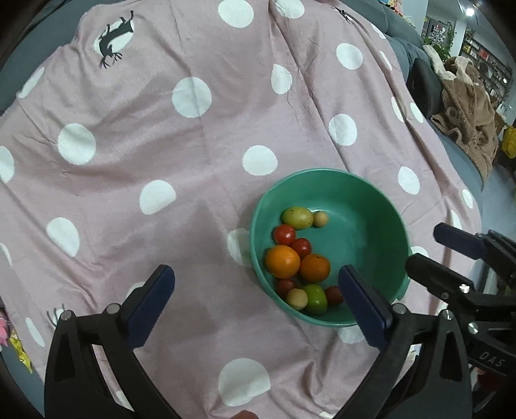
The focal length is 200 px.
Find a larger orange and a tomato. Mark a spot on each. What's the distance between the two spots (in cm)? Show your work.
Larger orange: pixel (282, 259), depth: about 23.4 cm
Tomato: pixel (283, 233), depth: about 27.1 cm
Gap in the image plane: about 2.9 cm
Depth gap = 27.1 - 23.4 = 3.7 cm
Total distance = sqrt(gap in the image plane^2 + depth gap^2) = sqrt(2.9^2 + 3.7^2) = 4.7 cm
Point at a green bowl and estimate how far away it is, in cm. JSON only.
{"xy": [364, 233], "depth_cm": 28.2}
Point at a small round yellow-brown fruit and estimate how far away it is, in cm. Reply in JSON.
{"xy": [319, 217], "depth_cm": 28.8}
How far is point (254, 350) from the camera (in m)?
0.198
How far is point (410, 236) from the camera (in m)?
0.301
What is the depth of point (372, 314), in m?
0.067
